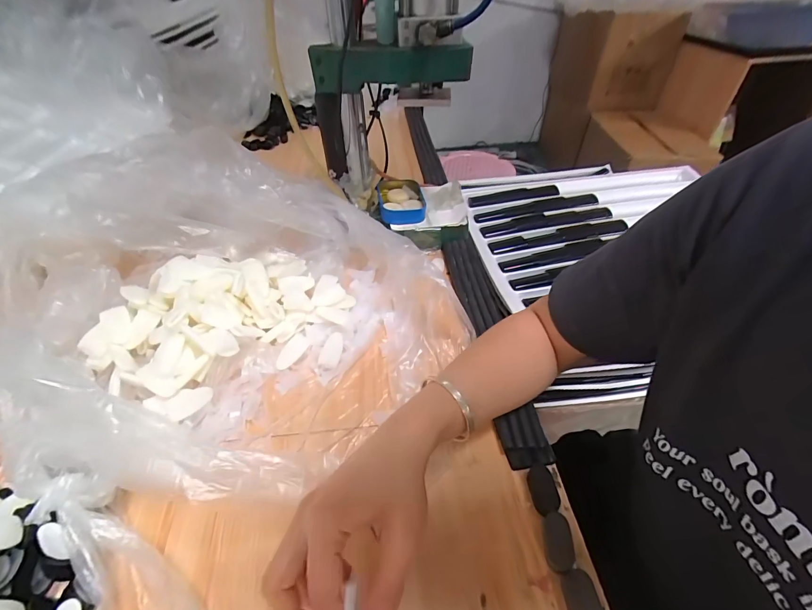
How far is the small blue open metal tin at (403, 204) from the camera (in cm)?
56.7
